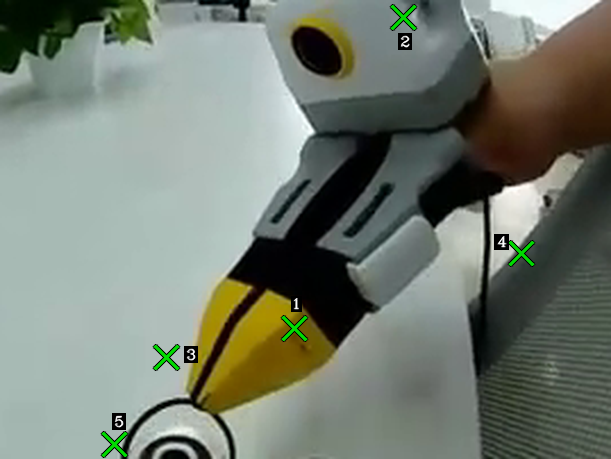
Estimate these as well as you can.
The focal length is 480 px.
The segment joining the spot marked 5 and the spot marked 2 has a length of 0.223 m.
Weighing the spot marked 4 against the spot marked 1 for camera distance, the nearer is the spot marked 1.
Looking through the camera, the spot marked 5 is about 0.202 m away.
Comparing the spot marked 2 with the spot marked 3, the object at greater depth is the spot marked 3.
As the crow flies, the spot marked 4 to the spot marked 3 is 0.246 m.
